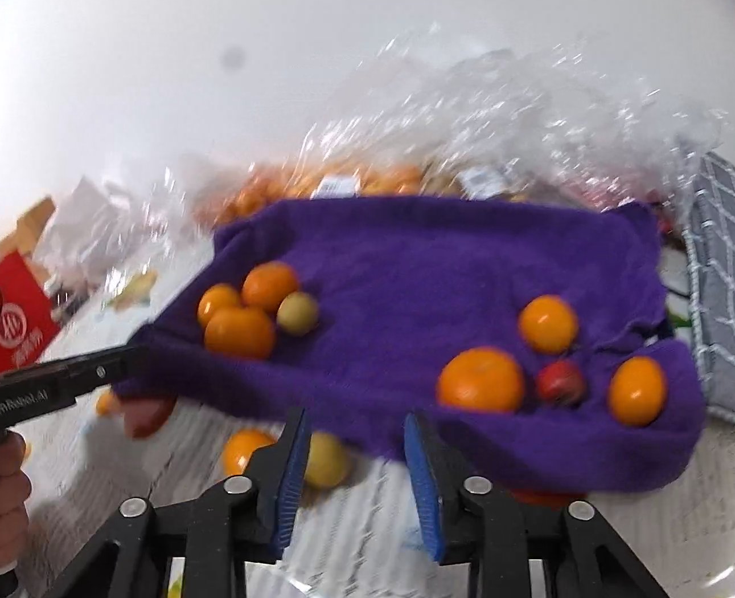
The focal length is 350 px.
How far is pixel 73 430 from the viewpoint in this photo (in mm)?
191

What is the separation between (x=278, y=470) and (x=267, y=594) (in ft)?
0.298

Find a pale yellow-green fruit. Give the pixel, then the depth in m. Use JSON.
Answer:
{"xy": [297, 313], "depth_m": 0.219}

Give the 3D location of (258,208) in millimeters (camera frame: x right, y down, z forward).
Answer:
(-138, -116, 422)

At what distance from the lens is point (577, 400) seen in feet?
0.460

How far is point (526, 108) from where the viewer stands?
0.301m

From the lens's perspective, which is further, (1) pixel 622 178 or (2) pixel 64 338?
(2) pixel 64 338

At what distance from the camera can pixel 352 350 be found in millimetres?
212

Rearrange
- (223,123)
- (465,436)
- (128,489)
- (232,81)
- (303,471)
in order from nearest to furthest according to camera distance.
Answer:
(303,471)
(465,436)
(128,489)
(232,81)
(223,123)

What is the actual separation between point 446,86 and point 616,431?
0.381 meters

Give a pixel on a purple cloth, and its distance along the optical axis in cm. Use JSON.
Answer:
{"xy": [408, 284], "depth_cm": 25.5}

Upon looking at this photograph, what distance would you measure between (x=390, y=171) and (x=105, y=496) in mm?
386

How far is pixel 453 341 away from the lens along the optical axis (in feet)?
0.670

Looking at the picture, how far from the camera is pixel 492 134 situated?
0.320m

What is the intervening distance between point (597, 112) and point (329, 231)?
0.287 metres

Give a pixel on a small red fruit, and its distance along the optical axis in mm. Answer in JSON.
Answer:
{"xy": [560, 383], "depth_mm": 142}

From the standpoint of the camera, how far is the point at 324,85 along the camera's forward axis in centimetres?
40.7

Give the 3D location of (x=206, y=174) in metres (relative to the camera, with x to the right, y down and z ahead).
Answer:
(-0.196, -0.157, 0.381)

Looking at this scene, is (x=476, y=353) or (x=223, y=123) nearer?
(x=476, y=353)

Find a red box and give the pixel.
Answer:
(18,324)

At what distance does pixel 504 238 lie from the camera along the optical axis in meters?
0.275
